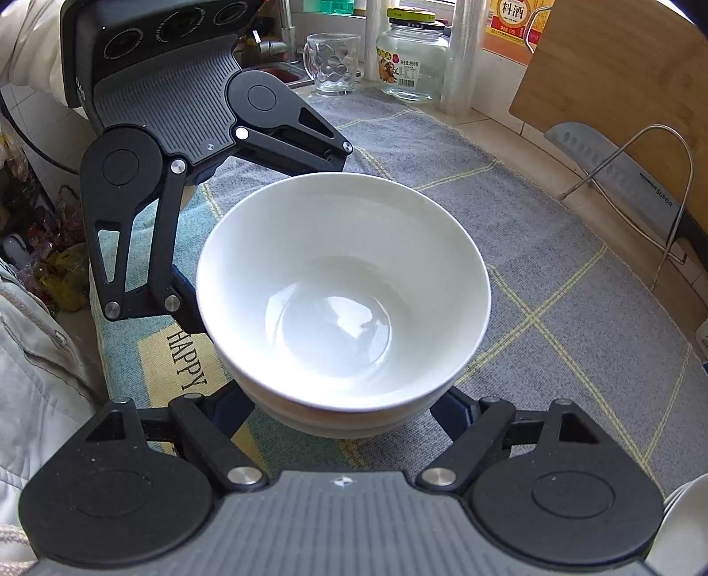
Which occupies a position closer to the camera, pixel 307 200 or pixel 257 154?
pixel 307 200

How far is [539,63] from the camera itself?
249 millimetres

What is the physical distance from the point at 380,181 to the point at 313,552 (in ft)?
0.442

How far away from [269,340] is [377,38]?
501 millimetres

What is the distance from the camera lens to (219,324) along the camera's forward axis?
0.329 ft

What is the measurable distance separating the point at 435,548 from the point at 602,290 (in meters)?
0.291

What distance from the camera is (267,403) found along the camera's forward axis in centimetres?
9.5

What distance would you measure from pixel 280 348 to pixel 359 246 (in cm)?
5.9

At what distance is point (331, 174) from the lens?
0.447 ft

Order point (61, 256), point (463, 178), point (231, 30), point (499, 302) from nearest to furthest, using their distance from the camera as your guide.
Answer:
point (231, 30), point (499, 302), point (463, 178), point (61, 256)

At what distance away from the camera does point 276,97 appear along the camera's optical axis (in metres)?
0.160

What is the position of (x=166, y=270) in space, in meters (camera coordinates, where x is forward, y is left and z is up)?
(0.129, 0.077, 0.014)

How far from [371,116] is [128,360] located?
38.7cm

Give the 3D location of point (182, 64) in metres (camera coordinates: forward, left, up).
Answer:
(0.123, 0.083, 0.125)

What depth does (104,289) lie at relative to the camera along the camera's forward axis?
0.112 meters

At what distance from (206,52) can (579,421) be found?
0.226 metres

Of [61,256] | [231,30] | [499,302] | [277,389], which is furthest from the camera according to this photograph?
[61,256]

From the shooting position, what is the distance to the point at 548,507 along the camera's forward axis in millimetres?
42

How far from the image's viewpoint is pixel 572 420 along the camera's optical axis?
0.072m

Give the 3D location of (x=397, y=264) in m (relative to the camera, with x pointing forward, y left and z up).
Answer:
(0.147, -0.025, 0.018)

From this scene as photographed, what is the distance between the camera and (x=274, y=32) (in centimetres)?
74.5

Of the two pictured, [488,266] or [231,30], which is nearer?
[231,30]
